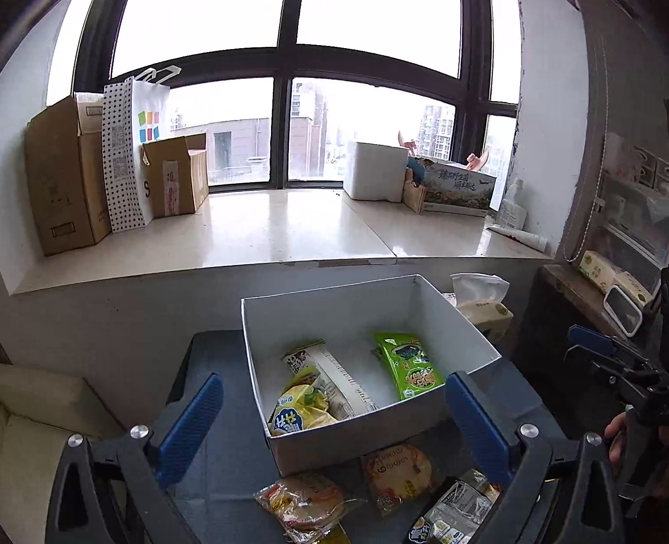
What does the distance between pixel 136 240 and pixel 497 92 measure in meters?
1.302

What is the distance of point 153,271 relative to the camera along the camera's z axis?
379mm

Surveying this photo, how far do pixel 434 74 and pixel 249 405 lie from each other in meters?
1.156

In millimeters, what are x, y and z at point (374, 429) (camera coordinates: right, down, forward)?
(40, 159, 237)

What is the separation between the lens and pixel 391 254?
0.487m

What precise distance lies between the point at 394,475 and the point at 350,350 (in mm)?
222

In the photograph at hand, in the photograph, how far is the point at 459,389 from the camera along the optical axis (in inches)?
3.60

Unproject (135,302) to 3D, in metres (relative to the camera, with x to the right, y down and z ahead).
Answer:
(-0.357, 0.046, 0.385)

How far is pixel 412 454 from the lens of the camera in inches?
10.34

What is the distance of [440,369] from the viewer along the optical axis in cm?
39.9

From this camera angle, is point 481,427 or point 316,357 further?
point 316,357

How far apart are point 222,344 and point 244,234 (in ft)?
0.732

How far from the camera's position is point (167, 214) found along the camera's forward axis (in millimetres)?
619

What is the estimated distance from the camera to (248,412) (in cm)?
32.1

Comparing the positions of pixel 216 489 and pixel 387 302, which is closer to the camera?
pixel 216 489

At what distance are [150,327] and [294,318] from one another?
0.292 m

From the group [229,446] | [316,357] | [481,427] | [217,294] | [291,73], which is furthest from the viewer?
[291,73]

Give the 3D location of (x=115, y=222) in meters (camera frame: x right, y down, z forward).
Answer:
(-0.568, -0.144, 0.521)

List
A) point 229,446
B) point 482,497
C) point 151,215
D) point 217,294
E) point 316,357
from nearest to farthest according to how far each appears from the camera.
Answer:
1. point 482,497
2. point 229,446
3. point 316,357
4. point 217,294
5. point 151,215

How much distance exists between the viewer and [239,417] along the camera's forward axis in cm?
31.1

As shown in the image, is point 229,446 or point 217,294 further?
point 217,294

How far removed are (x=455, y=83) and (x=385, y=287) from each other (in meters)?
0.954

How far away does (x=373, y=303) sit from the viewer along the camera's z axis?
430 mm
